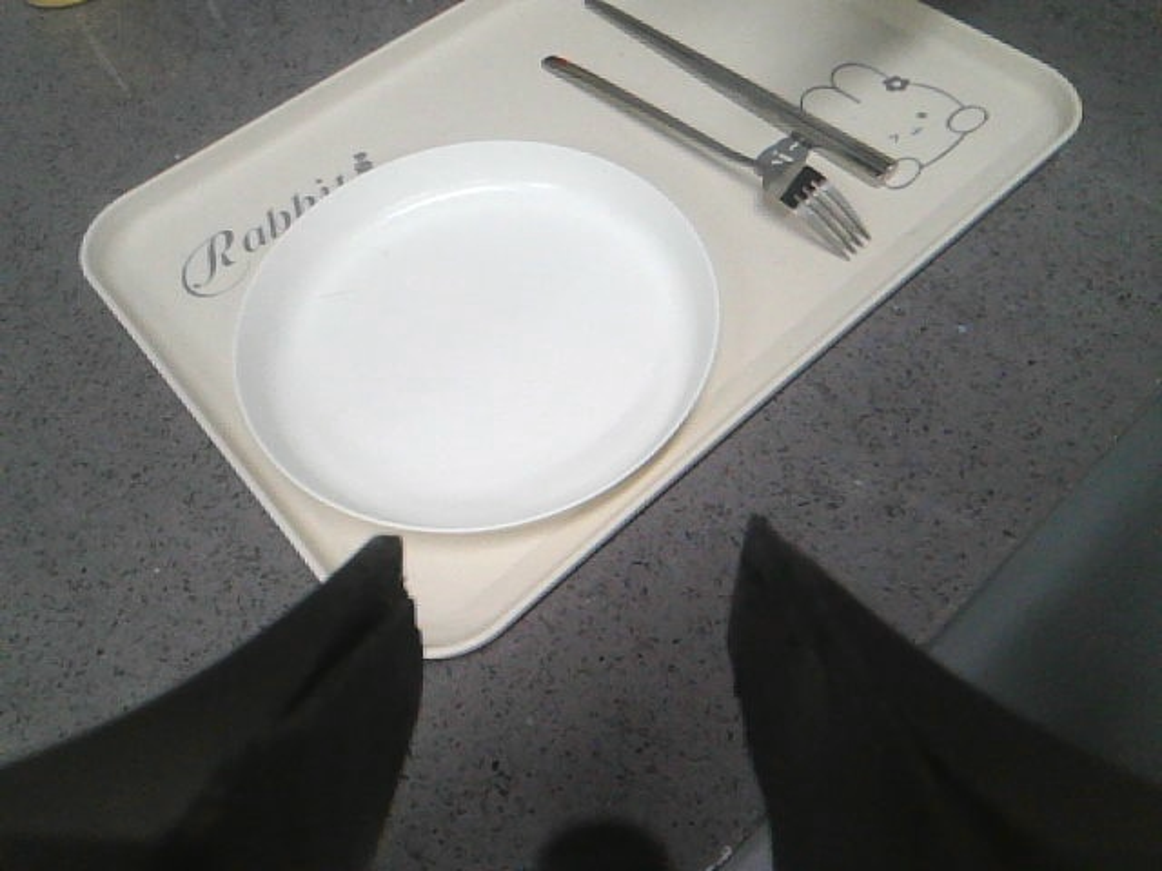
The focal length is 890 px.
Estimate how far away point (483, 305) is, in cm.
36.1
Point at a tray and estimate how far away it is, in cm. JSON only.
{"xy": [974, 113], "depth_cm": 40.4}
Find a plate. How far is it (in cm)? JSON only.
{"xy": [478, 334], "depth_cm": 35.4}
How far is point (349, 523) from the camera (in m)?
0.315
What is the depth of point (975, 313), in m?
0.348
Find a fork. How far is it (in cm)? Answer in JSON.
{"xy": [808, 195], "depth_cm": 36.6}
